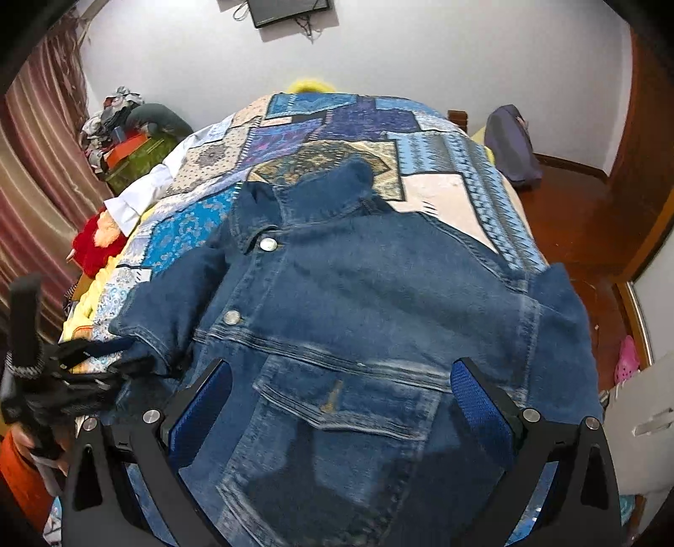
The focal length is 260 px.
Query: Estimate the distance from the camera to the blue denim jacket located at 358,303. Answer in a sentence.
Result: The depth is 21.3 cm.
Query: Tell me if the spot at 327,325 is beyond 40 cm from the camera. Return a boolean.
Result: False
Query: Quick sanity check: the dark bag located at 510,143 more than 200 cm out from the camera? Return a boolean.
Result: False
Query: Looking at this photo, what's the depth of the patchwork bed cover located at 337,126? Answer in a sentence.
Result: I'd say 46.6 cm.
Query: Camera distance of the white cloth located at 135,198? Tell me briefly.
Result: 57.9 cm from the camera.
